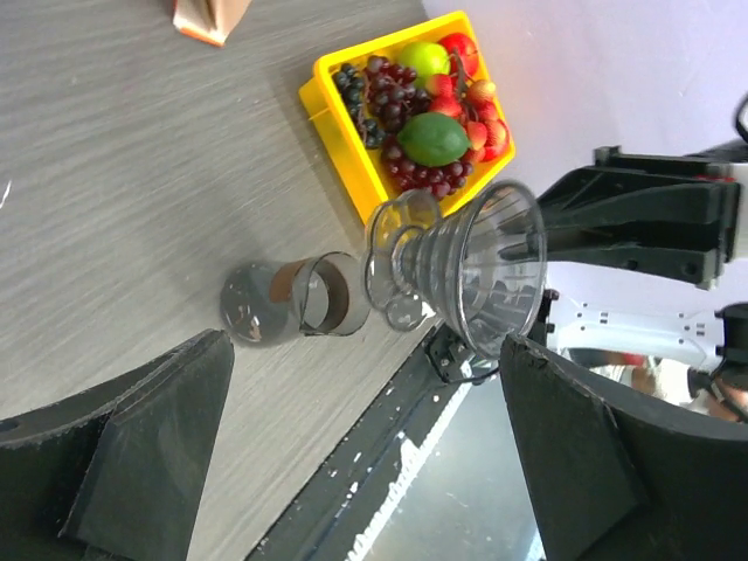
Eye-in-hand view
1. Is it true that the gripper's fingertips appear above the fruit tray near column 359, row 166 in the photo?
No.
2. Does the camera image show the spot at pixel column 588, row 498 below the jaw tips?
Yes.
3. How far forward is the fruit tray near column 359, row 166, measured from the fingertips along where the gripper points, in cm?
36 cm.
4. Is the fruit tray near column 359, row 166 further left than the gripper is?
Yes.
